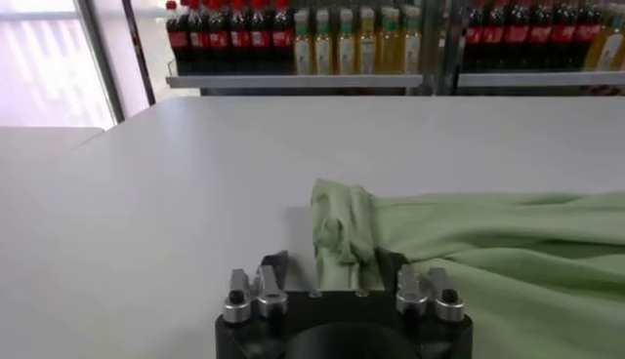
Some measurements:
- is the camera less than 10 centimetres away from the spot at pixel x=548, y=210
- no
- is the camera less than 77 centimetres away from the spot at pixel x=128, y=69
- no
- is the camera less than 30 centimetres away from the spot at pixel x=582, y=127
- no
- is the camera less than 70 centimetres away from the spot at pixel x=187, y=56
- no
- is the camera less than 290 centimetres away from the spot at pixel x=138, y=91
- yes
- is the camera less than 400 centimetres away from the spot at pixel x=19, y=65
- yes
